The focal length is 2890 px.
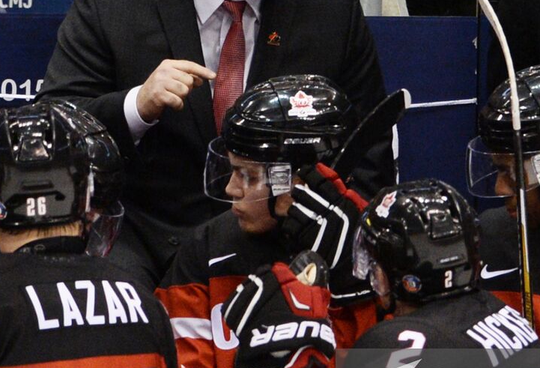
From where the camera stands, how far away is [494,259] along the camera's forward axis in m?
7.02

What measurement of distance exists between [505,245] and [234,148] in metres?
0.71

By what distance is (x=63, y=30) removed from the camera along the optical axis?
8087 mm

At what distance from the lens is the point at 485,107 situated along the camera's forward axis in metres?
7.09

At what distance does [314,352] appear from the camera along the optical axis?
548 cm

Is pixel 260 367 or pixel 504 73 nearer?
pixel 260 367

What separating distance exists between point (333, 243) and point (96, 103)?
3.83 feet

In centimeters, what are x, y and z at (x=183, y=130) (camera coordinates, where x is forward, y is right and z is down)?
(786, -24, -15)

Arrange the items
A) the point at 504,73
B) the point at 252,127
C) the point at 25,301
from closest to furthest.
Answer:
the point at 25,301 → the point at 252,127 → the point at 504,73

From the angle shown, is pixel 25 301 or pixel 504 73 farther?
pixel 504 73

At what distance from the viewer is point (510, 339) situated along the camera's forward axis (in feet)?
18.1

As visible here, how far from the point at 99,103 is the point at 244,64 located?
1.95 feet

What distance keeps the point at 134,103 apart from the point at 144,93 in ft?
0.53

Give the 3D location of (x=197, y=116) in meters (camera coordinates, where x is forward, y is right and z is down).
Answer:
(7.89, -0.20, -0.18)

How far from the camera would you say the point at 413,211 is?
5.70m

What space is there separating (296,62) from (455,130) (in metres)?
1.32

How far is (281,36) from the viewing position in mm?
7960

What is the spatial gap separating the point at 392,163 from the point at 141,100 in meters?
0.98

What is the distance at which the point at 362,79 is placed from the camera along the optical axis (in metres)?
8.13

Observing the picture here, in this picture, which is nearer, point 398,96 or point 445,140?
point 398,96

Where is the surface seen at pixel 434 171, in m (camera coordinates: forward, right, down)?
(9.19, 0.52, -0.04)

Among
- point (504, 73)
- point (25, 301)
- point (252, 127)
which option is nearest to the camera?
point (25, 301)

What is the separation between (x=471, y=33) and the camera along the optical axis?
30.0 ft
